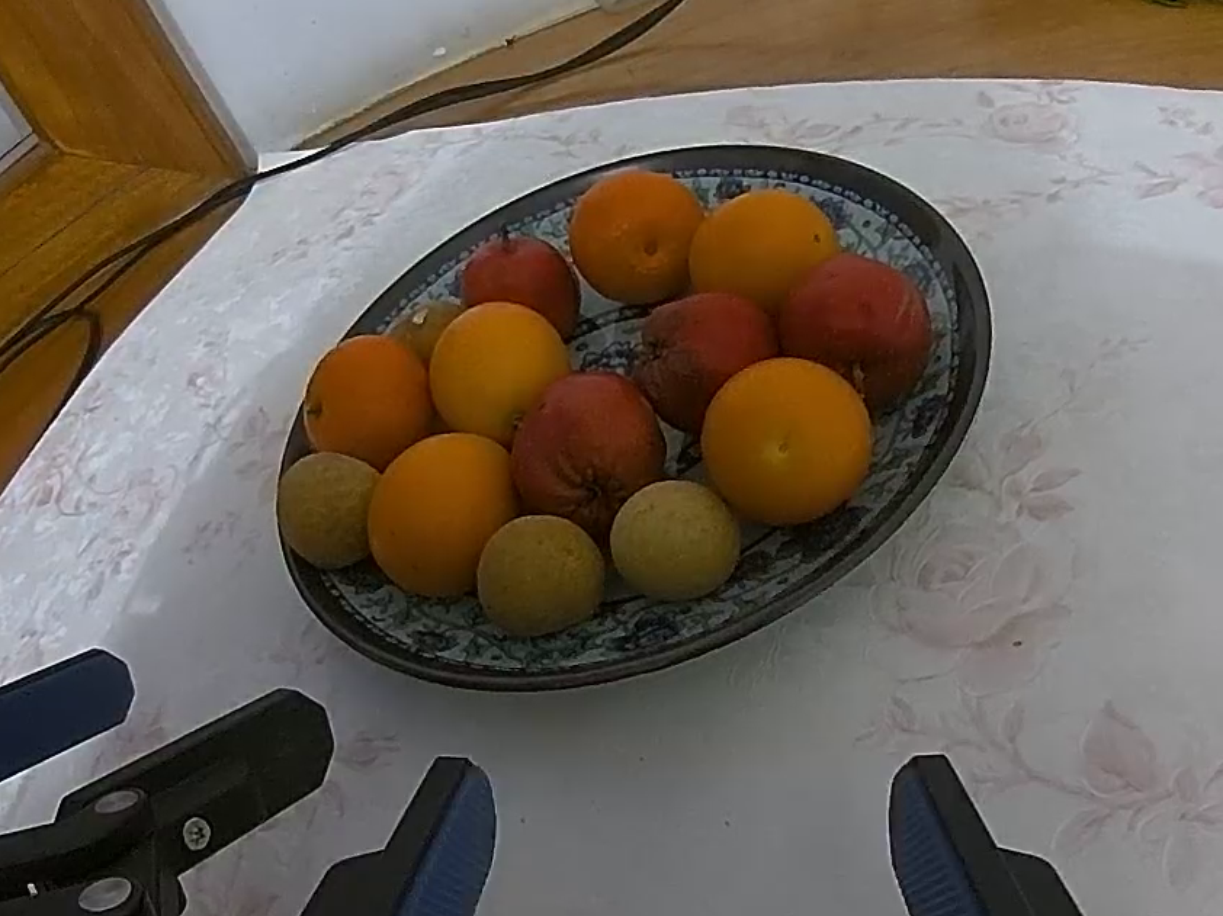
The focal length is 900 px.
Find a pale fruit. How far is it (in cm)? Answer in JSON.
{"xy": [674, 536], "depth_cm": 15.9}
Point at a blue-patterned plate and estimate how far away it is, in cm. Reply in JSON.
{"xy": [440, 642], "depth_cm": 17.3}
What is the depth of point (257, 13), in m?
0.379
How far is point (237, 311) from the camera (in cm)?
31.2
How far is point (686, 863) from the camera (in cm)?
14.8
